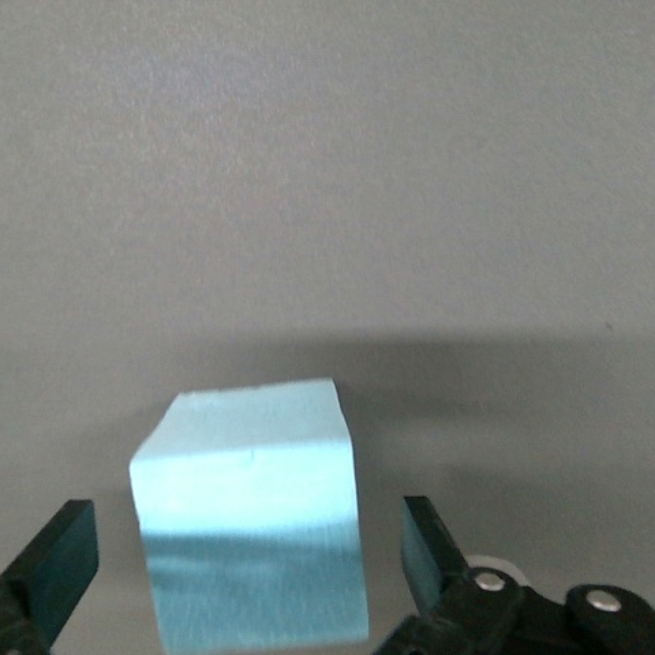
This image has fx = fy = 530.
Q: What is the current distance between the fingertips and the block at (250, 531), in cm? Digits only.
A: 3.0
